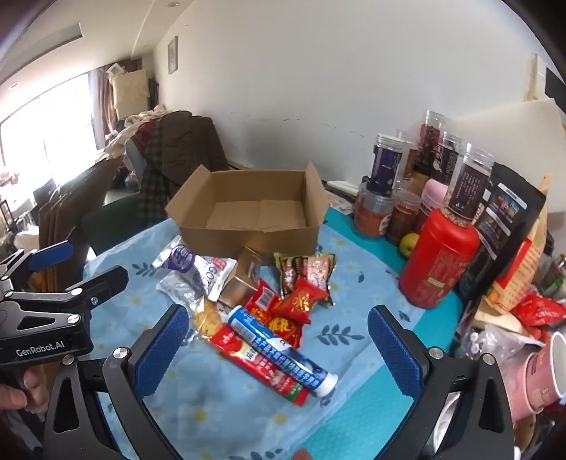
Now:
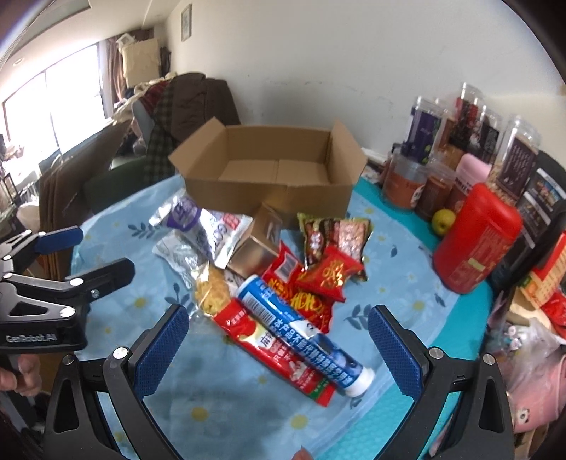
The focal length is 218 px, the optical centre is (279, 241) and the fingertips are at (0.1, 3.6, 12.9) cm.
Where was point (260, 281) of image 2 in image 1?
[243, 310]
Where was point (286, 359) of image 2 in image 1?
[267, 368]
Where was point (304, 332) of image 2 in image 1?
[278, 346]
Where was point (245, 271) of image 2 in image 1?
[232, 302]
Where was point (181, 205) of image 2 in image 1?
[179, 251]
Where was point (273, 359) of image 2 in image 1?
[257, 369]
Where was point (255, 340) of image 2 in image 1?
[242, 354]
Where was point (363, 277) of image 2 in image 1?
[330, 303]
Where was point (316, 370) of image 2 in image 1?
[290, 376]
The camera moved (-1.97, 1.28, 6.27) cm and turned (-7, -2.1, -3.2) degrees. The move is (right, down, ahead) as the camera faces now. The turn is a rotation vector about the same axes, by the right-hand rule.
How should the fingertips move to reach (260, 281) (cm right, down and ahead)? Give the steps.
In image 1: (243, 310)
Lens distortion: too large to triangulate
Depth by eye ≈ 18.7 cm
Right of the camera = (x − centre x) × depth ÷ focal length = (260 − 279) × 18.7 ÷ 218 = -1.6 cm
Down from the camera = (y − centre y) × depth ÷ focal length = (281 − 241) × 18.7 ÷ 218 = 3.4 cm
From the fingertips = (right, down, depth) − fingertips = (-1.6, 3.4, 18.7) − (0.1, 3.6, 12.9) = (-1.7, -0.2, 5.8) cm
Between the fingers? no
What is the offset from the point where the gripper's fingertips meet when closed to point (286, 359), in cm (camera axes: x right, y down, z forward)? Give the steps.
In image 1: (267, 368)
Lens distortion: too large to triangulate
Depth by eye ≈ 17.6 cm
Right of the camera ≈ 0.7 cm
Down from the camera ≈ 10.6 cm
From the fingertips = (right, down, depth) − fingertips = (0.7, 10.6, 17.6) − (0.1, 3.6, 12.9) = (0.6, 7.0, 4.7) cm
Between the fingers? no
